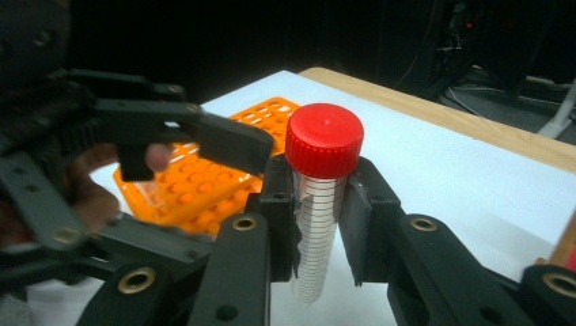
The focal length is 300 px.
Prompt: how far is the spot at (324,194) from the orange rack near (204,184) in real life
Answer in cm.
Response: About 24.1 centimeters.

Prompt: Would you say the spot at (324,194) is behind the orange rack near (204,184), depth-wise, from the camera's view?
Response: No.

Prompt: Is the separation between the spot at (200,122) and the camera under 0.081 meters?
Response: No.

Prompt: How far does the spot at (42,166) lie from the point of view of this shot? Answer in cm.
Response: About 11.3 centimeters.

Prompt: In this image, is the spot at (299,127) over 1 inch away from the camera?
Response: Yes.

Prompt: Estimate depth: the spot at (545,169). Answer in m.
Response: About 0.336 meters.

